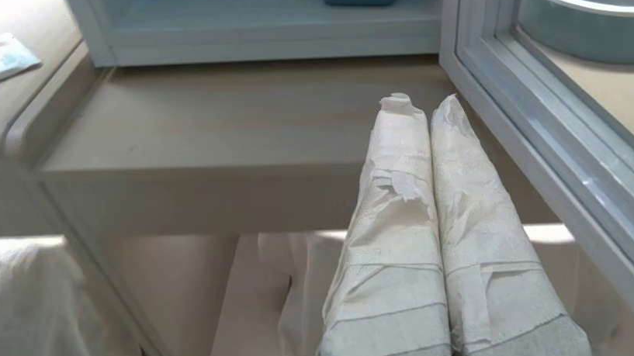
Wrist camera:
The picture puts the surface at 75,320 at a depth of 0.776 m.
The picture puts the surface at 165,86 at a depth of 0.513 m.
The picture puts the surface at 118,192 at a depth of 0.462 m.
